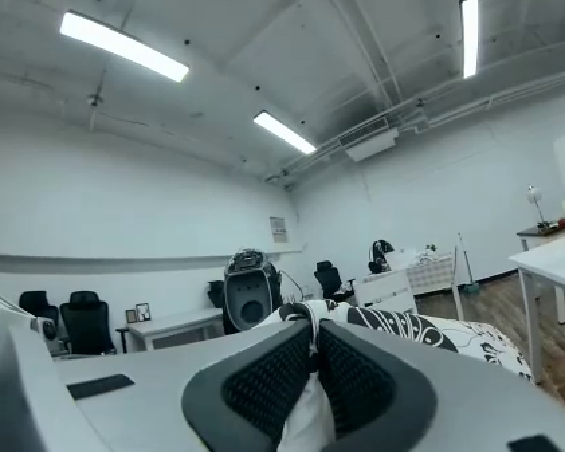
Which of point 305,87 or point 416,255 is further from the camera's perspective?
point 305,87

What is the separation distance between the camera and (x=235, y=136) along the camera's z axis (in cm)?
324.8

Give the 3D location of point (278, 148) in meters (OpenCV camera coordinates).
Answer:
(-0.105, -1.502, 3.776)

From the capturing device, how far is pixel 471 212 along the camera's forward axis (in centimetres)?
250.6

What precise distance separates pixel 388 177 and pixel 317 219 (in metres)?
1.79

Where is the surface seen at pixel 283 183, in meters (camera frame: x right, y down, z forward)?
(0.019, -1.028, 4.799)

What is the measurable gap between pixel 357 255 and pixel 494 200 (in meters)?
2.75

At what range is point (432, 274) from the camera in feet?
5.58

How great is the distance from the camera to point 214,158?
340.9 cm

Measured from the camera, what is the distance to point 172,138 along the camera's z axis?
273.4 cm

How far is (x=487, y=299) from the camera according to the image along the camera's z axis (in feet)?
5.59

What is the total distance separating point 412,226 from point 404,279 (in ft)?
8.92

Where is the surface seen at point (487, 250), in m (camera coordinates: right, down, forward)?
(3.321, 0.438, 2.288)

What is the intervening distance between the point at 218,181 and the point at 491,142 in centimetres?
493.8

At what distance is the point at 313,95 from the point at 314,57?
2.144 ft

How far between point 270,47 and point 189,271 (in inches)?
120.57

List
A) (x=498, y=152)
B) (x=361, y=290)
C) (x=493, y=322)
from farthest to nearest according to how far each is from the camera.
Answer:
(x=498, y=152) → (x=493, y=322) → (x=361, y=290)

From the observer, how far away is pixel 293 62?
2.20 m

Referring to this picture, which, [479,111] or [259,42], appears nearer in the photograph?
[259,42]

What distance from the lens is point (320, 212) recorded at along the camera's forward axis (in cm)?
445.9

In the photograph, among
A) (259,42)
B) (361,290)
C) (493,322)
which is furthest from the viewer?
(259,42)

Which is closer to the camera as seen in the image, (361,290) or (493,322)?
(361,290)

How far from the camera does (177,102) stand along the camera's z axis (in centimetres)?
237.3
